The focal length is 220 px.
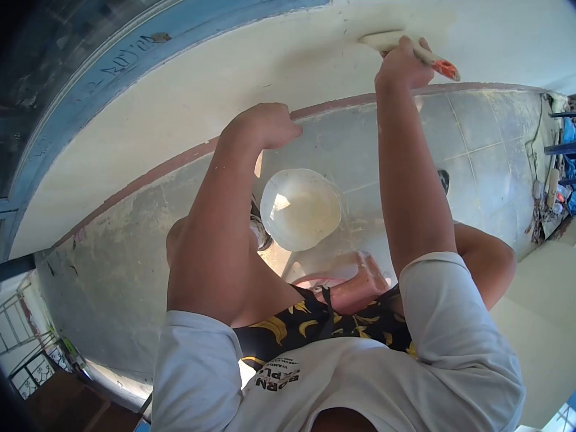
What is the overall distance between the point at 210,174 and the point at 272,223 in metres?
0.40

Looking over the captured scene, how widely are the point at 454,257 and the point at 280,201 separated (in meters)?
0.49

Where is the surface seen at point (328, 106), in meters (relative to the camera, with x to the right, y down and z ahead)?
(0.124, -0.349, 0.633)

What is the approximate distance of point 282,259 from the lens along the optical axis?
741mm

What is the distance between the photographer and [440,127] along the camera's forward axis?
0.66 metres

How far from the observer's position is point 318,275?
29.49 inches

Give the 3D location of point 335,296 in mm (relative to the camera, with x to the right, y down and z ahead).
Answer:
(120, 208, 534)

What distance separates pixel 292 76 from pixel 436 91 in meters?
0.66

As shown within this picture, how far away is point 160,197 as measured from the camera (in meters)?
0.75

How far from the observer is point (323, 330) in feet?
1.24

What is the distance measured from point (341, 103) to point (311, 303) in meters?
0.60

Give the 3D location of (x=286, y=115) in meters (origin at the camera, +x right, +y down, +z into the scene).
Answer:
(-0.004, -0.126, 0.258)

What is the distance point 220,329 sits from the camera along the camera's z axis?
0.673ft

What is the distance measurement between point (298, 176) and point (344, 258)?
33.5 centimetres

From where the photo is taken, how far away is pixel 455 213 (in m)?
0.69

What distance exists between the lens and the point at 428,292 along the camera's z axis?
0.18 meters

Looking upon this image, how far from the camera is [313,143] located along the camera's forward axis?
27.68 inches
